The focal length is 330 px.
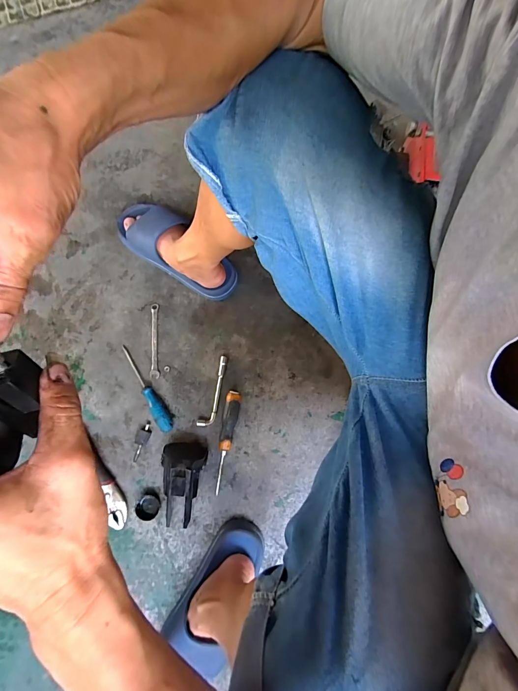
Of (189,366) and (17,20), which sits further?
(17,20)

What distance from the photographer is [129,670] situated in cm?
17.4

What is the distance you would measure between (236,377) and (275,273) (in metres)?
0.337

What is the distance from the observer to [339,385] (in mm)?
667

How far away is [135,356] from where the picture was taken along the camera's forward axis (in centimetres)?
67.5

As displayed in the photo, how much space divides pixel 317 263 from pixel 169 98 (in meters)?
0.175

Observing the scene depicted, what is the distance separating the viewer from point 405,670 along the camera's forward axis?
203 millimetres

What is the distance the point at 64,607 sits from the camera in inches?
6.78

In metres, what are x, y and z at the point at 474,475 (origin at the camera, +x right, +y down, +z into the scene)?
(0.170, 0.103, 0.259)

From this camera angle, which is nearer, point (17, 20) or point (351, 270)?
point (351, 270)

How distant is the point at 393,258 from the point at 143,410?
53.7cm

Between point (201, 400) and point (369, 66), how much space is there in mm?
563

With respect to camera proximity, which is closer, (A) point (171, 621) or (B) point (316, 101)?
(B) point (316, 101)

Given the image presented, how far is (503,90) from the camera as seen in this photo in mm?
186

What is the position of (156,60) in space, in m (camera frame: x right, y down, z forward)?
(-0.061, -0.168, 0.192)

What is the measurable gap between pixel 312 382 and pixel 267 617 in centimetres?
43.9

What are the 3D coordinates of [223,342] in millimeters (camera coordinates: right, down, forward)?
(-73, -6, 682)

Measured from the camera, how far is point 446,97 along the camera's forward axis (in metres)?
0.210

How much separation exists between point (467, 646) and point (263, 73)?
0.444 metres

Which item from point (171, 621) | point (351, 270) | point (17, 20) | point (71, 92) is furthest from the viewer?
point (17, 20)

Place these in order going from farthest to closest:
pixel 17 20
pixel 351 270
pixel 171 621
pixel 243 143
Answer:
pixel 17 20, pixel 171 621, pixel 351 270, pixel 243 143

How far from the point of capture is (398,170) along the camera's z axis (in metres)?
0.299

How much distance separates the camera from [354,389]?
398mm
